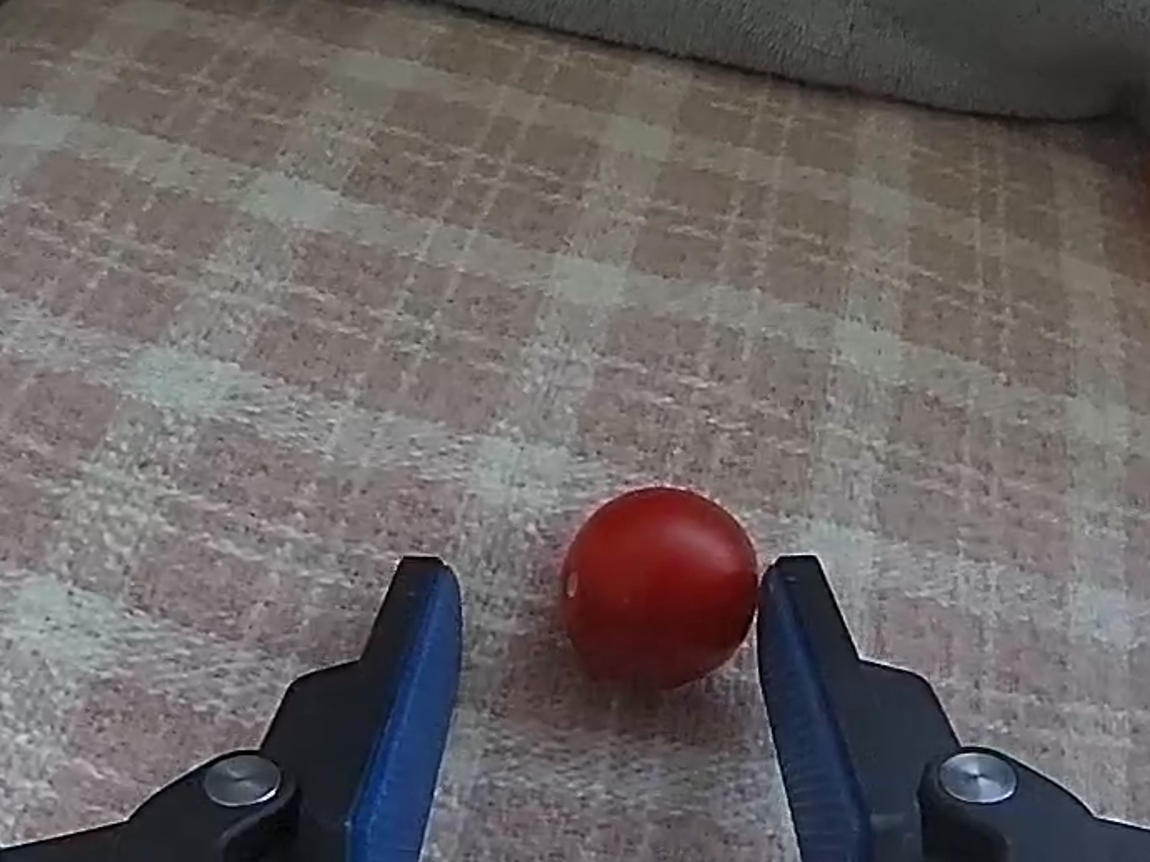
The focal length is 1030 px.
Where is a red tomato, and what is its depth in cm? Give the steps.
Location: (657, 586)
Edges: (648, 688), (668, 485)
Apparent size = sqrt((668 - 648)**2 + (688 - 485)**2) = 204 px
Real size ~ 2.5 cm
Distance from the camera = focal length * real size / apparent size = 1030 * 2.5 / 204 = 12.6 cm
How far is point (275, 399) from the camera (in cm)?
14.0
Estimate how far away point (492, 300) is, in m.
0.159
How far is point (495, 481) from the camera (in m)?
0.140
